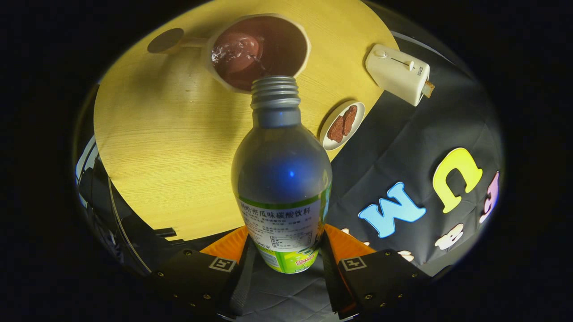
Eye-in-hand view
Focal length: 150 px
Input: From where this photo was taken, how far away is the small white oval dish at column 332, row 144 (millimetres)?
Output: 491 millimetres
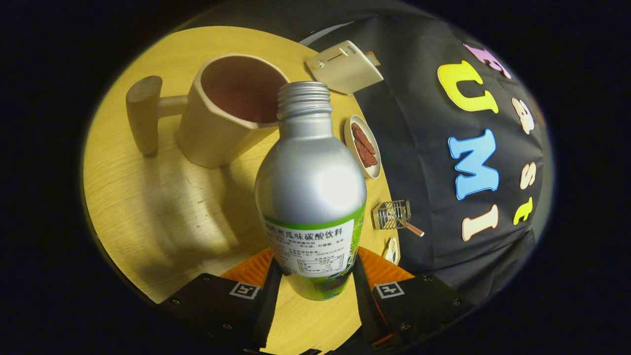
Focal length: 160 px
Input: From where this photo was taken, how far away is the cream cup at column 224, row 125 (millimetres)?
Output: 85 millimetres
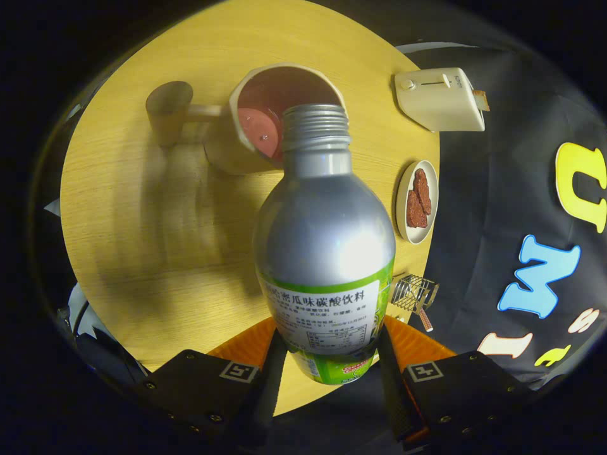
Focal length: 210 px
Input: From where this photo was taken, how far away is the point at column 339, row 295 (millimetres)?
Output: 72 millimetres
